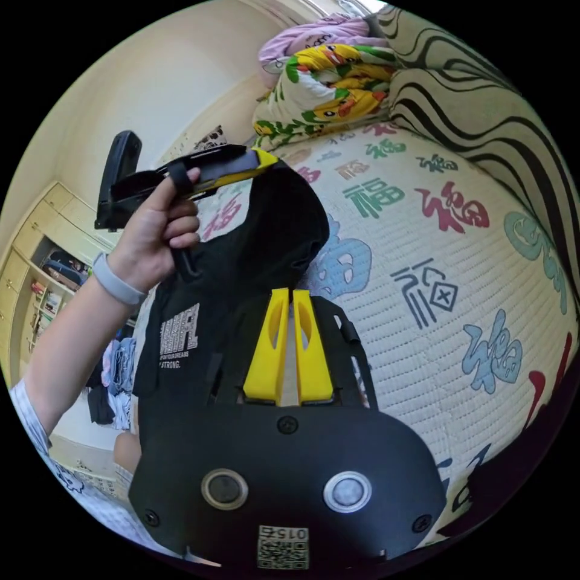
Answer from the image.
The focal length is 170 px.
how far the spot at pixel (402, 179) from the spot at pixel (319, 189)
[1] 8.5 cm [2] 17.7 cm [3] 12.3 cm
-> 2
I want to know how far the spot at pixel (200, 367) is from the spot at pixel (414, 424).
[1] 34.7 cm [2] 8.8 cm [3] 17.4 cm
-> 1
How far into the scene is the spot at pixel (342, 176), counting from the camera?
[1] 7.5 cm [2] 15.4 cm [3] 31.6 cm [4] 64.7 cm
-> 3
